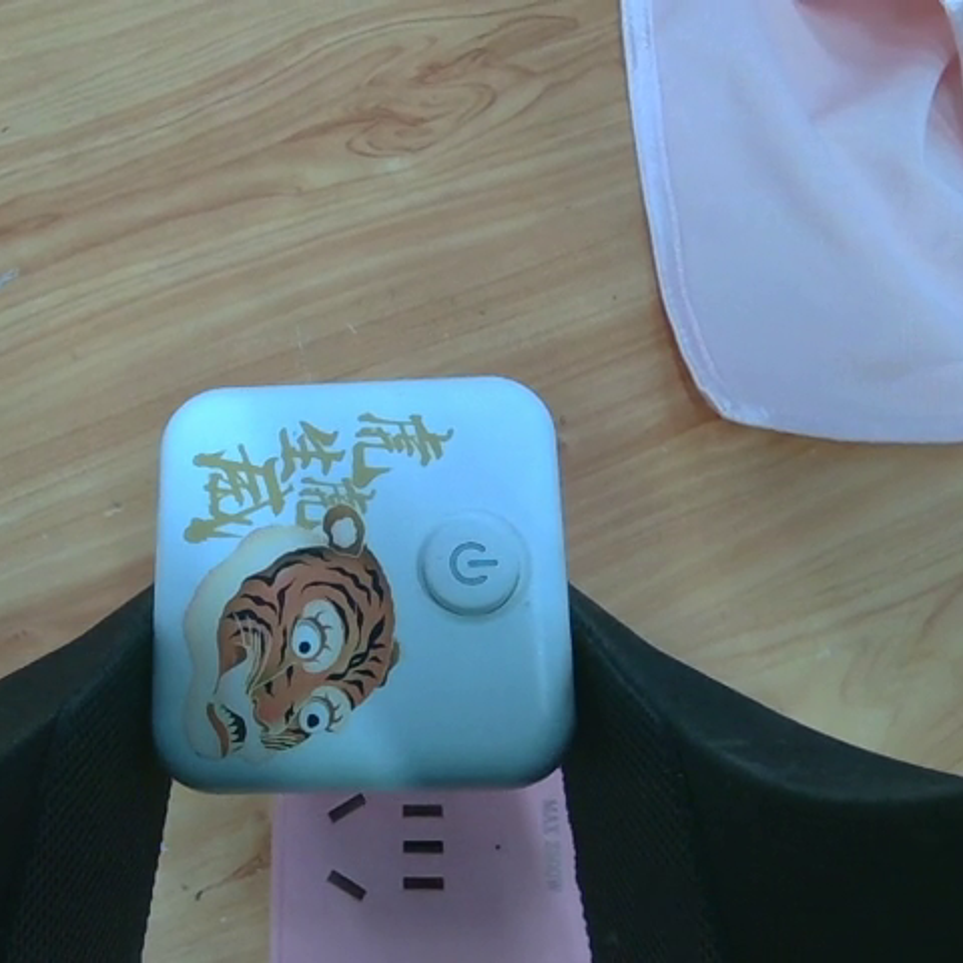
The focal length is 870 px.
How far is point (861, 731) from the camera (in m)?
0.210
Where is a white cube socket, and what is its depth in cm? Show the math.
Position in the image: (364, 651)
Edges: (154, 589), (566, 581)
Span in the image = √((566 - 154)² + (589 - 581)²) = 412 px
Actual span ≈ 5.5 cm
Depth = focal length · actual span / span in the image = 870 · 5.5 / 412 = 11.6 cm
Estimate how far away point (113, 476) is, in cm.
20.6
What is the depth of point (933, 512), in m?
0.227
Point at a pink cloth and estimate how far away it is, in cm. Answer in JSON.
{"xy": [919, 155], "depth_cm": 24.5}
